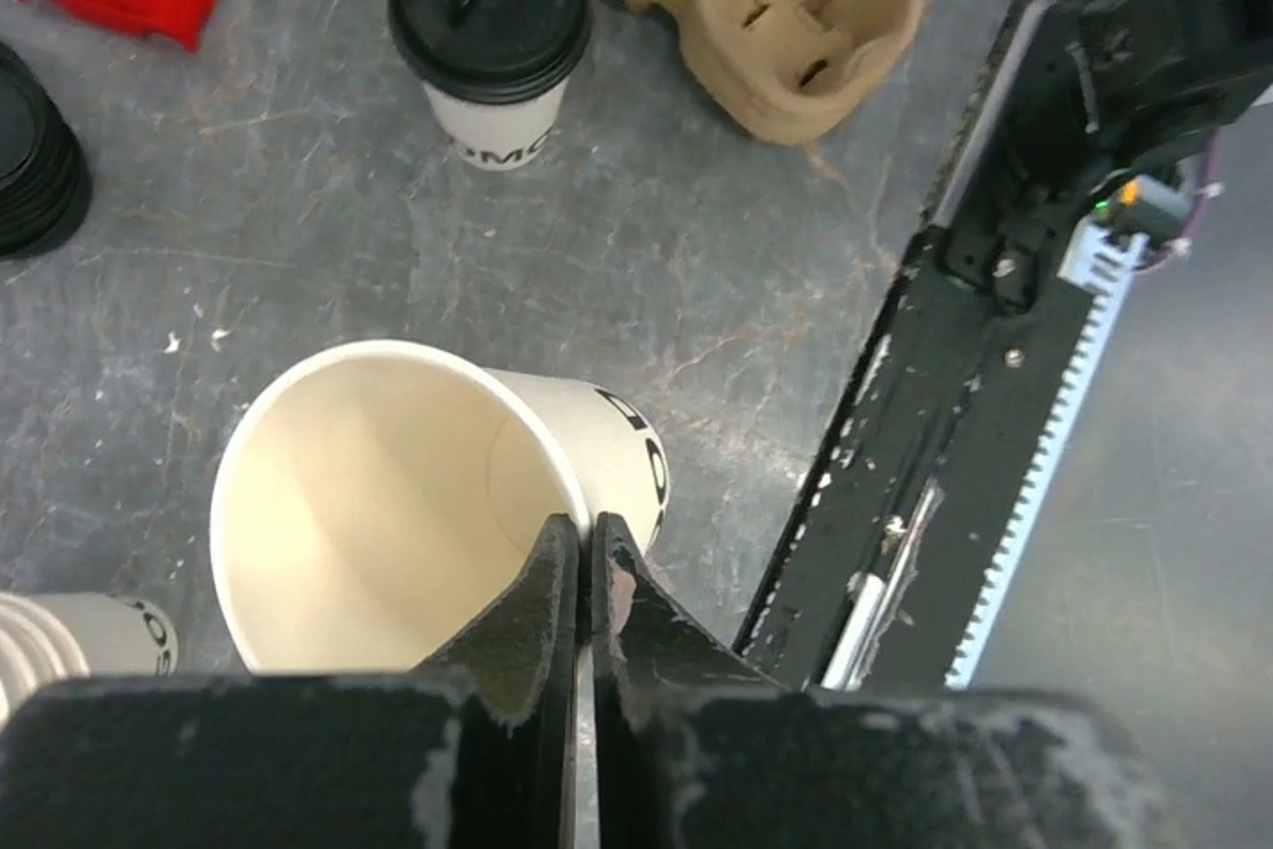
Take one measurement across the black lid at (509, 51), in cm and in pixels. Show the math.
True size: about 7.9 cm
Edges: (401, 51), (583, 51)
Size in pixels = 583 - 401 = 182 px
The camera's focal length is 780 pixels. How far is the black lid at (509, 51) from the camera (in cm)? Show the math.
Depth = focal length * true size / size in pixels = 780 * 7.9 / 182 = 33.9 cm
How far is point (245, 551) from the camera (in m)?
0.165
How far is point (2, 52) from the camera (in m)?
0.368
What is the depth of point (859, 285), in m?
0.461
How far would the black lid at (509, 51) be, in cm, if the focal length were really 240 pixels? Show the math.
Depth = focal length * true size / size in pixels = 240 * 7.9 / 182 = 10.4 cm
